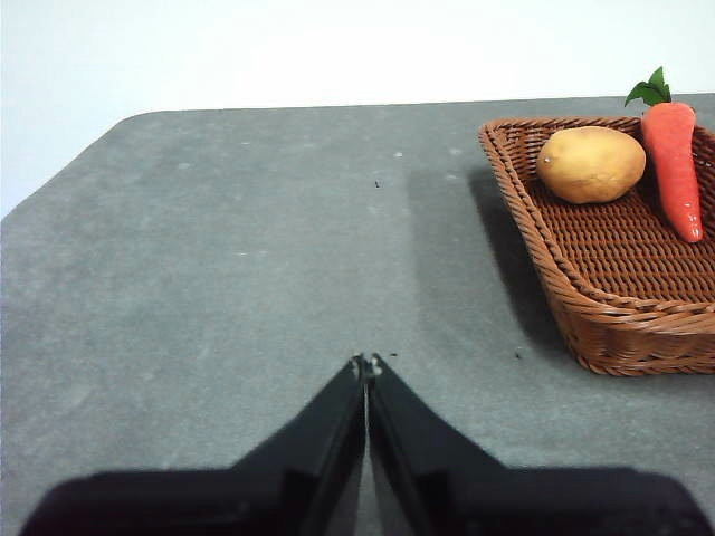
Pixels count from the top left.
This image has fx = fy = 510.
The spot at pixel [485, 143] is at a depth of 42.5 cm.
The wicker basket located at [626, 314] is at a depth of 23.7 cm.
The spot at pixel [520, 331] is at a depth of 31.2 cm.
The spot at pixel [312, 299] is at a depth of 34.0 cm.
